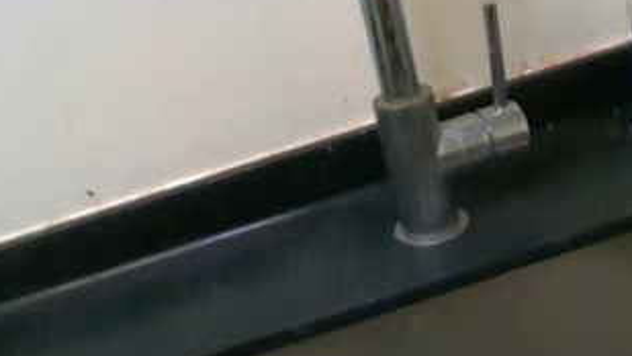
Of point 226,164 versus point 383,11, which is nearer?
point 383,11

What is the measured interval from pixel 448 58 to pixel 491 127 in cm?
10.3

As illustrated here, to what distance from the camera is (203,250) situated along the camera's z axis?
0.472 metres

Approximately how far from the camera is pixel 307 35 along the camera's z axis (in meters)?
0.461

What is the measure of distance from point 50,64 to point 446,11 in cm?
27.2

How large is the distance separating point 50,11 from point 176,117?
0.107m

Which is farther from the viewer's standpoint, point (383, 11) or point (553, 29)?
point (553, 29)

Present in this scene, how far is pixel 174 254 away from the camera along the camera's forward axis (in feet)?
1.564

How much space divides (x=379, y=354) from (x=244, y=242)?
13.7cm

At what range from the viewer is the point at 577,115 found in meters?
0.491

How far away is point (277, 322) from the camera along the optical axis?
376 millimetres

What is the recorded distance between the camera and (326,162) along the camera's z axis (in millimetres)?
480

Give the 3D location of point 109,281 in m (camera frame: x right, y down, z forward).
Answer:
(-0.146, 0.073, 0.472)

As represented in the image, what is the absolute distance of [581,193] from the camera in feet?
1.332

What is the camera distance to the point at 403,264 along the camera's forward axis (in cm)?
39.1

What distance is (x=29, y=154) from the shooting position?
0.466m

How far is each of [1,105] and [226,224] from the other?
6.81 inches

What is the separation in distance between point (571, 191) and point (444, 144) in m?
0.090

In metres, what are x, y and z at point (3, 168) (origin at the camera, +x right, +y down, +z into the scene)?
(-0.219, -0.006, 0.467)

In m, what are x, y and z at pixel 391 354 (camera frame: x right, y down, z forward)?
(0.042, 0.099, 0.373)

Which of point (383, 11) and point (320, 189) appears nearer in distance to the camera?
point (383, 11)
